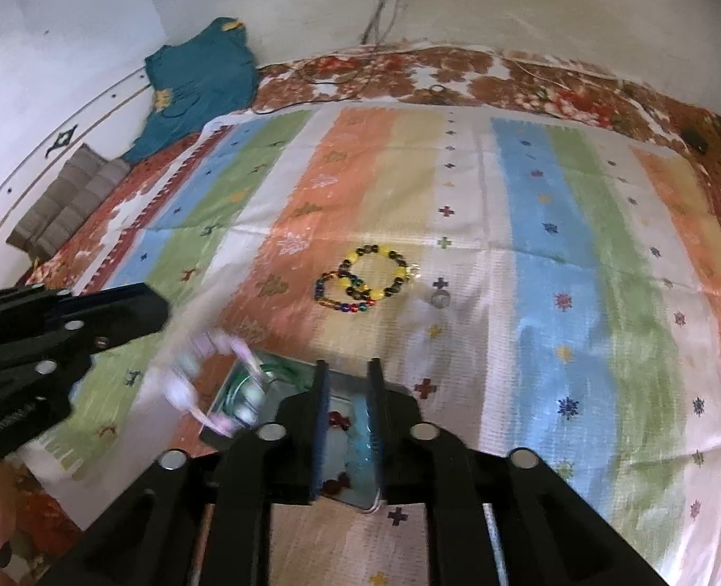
is the point at (565,233) behind the point at (141,155) depth-wise
1: No
2: Yes
-> 1
Estimate depth: the shallow metal tin at (275,388).
1: 0.461m
2: 0.864m
3: 0.131m
4: 0.246m
-> 4
Is the point at (502,402) in excess of 0.2m from the lens?
1: Yes
2: No
-> 1
Has the point at (595,261) got more than 0.15m of space between it and the camera?
1: Yes
2: No
-> 1
Say the depth of the point at (147,210).
1: 0.542m
2: 0.773m
-> 1
Compute the depth of the point at (524,267) in camera coordinates.
1: 0.229m
2: 0.330m
3: 0.474m
4: 0.160m
-> 2
